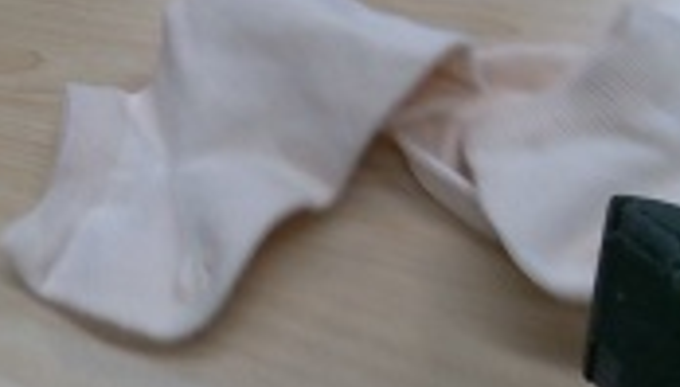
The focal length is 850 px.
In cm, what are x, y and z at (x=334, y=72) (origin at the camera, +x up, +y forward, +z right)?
(3.2, 22.7, -0.2)

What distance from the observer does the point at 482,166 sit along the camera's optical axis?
21.8 centimetres

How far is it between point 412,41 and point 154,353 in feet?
0.334

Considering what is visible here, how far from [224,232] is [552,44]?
11.7 cm

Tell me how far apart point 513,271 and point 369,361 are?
0.043 m

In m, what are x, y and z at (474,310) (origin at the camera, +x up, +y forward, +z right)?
(-0.028, 0.207, 0.030)

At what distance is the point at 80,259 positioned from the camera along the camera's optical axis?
8.63 inches

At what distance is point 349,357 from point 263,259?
0.120 feet

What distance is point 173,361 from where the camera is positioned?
198mm

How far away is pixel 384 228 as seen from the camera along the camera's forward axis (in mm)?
225

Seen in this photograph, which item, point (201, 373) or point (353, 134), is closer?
point (201, 373)

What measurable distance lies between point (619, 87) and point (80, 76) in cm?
16.3

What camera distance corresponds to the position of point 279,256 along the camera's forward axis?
0.220 meters

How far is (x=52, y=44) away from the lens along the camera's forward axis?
0.288 metres

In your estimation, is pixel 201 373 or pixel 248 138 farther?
pixel 248 138

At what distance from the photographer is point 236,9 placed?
9.45 inches

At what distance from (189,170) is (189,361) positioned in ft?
0.210

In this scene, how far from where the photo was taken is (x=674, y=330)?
3.35 inches

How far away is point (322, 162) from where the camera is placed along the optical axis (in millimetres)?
233

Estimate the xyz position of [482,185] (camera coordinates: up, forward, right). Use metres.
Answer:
(0.002, 0.213, 0.033)
